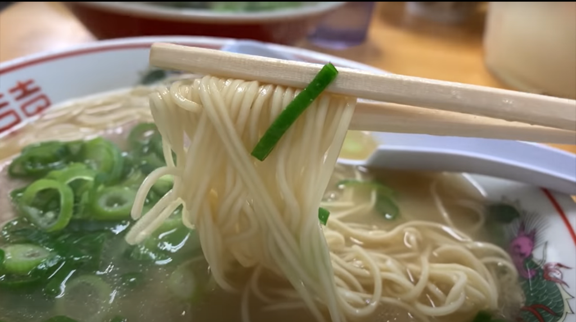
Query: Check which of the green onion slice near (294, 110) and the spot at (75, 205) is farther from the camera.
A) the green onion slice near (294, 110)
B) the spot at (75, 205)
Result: B)
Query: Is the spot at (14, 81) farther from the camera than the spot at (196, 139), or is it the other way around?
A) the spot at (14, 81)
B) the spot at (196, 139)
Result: A)
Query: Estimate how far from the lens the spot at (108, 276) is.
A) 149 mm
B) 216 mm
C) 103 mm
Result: B)
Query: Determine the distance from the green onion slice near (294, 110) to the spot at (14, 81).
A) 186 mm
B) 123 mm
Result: B)
